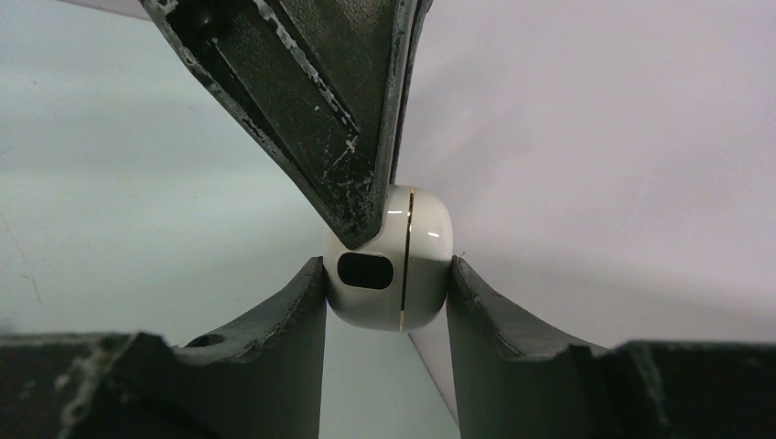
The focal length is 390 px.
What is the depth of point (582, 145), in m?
0.424
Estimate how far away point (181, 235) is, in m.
0.451
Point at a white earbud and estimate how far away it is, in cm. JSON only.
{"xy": [386, 294], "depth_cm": 13.2}
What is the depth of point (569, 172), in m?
0.435
